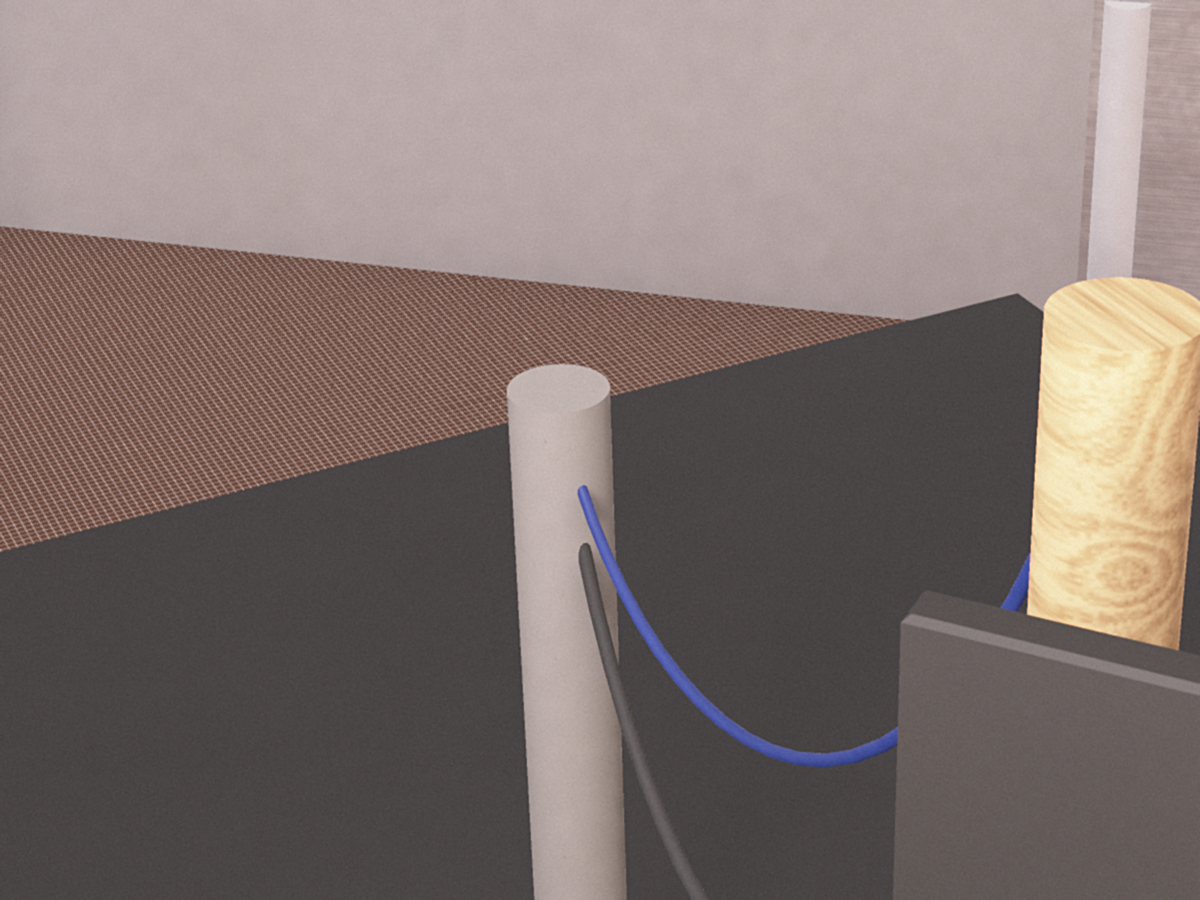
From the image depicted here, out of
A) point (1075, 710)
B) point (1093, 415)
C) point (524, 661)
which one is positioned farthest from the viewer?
point (524, 661)

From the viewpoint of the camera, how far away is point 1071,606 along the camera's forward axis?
0.477 meters

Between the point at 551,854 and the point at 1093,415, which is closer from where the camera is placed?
the point at 1093,415

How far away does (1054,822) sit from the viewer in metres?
0.356

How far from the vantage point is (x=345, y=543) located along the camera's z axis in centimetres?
120.5

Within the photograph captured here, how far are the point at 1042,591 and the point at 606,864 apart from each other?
1.080 ft

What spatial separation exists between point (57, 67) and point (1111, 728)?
3021 mm

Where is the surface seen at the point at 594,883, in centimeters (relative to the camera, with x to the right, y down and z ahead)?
(-0.2, 12.4, 78.9)

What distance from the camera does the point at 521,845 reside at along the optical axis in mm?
1017

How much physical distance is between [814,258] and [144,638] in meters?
2.006

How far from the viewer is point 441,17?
306.7 cm

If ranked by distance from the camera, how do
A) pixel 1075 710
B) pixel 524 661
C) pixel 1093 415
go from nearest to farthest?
pixel 1075 710
pixel 1093 415
pixel 524 661

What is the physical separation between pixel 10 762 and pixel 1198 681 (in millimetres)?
800

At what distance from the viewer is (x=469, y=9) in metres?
3.052

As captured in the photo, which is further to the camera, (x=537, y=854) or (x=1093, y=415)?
(x=537, y=854)

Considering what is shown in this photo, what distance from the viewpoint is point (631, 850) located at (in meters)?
1.012

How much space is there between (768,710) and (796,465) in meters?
0.193

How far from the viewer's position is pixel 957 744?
35.7cm

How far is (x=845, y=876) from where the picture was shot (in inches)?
39.18

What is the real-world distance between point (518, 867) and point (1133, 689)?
0.683 meters

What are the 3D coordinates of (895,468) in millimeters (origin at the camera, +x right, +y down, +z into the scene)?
(134, 8, 1247)

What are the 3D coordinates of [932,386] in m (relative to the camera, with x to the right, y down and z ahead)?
(0.159, -0.030, 1.313)

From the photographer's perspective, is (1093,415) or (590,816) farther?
(590,816)
